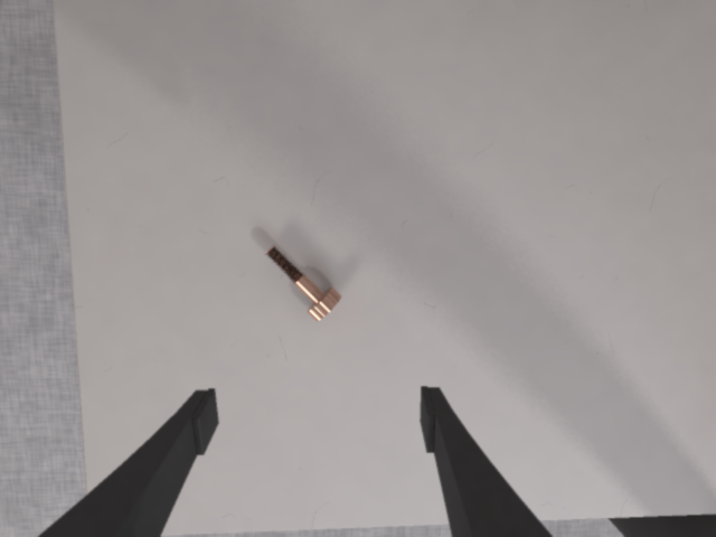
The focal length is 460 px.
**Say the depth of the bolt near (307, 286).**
approximately 11.9 in

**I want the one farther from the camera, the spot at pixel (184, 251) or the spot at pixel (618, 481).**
the spot at pixel (618, 481)

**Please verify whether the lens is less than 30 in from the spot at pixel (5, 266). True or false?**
false

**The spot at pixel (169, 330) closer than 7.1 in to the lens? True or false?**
false

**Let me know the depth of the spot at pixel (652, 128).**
approximately 12.7 in

